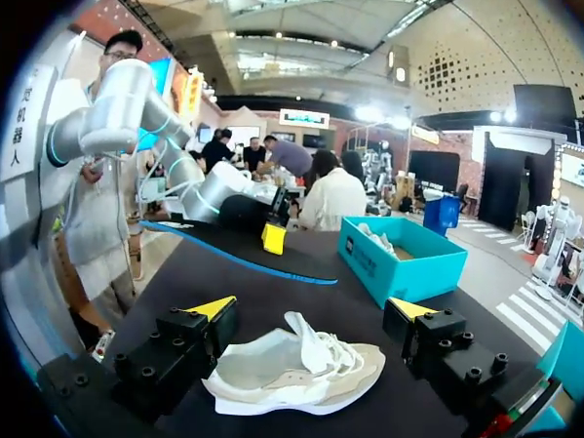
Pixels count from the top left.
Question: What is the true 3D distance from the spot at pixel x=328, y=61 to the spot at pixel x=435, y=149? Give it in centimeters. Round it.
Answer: Approx. 446 cm.

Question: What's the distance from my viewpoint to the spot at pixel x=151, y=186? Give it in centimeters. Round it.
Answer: Approx. 223 cm.

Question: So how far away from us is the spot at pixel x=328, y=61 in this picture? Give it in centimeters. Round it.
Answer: Approx. 513 cm.

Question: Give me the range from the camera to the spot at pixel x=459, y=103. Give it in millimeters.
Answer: Approx. 3985 mm.

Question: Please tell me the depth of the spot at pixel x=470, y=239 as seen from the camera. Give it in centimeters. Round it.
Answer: Approx. 300 cm.

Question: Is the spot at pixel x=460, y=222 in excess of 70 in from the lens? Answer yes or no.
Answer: Yes.

